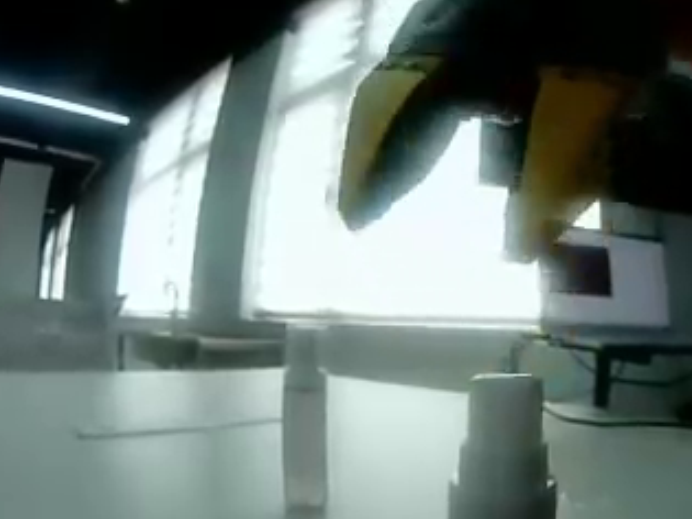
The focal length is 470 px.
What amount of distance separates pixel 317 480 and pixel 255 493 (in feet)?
0.212

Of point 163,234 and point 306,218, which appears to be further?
point 163,234

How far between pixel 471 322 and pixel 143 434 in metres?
1.077

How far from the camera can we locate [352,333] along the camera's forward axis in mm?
1734

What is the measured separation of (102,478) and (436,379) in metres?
1.245

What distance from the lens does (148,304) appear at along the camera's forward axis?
3.188 m

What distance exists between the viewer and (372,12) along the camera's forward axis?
2.069 metres

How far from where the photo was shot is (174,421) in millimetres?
525

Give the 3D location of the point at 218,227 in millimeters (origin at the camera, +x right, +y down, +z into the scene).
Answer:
(-732, -196, 2614)

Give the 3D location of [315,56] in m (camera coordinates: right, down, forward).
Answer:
(-0.211, -1.061, 2.306)

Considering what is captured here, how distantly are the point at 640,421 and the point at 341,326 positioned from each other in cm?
131.6

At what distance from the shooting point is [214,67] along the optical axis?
313.3 centimetres

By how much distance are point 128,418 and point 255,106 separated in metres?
2.350

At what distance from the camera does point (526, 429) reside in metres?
0.081

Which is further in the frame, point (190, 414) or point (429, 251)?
point (429, 251)

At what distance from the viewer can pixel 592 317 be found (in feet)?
2.732

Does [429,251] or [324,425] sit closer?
[324,425]

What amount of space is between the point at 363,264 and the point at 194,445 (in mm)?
1353

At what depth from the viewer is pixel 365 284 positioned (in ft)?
5.734

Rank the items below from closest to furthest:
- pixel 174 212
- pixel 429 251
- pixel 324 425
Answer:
1. pixel 324 425
2. pixel 429 251
3. pixel 174 212

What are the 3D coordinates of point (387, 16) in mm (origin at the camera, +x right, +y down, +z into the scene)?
(124, -1135, 1981)

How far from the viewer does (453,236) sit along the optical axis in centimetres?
150.5

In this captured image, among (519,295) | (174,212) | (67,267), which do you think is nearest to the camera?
(519,295)
